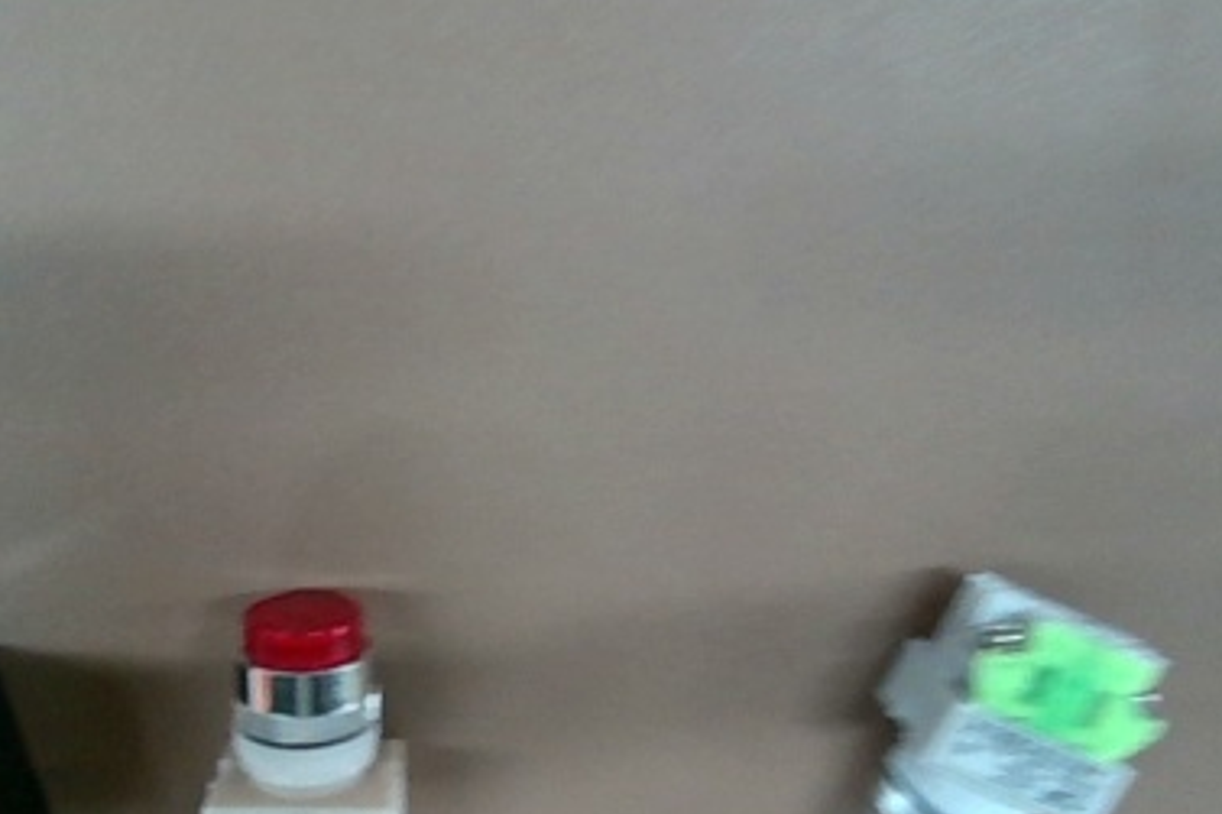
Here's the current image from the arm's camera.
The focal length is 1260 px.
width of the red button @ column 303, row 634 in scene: 22 mm
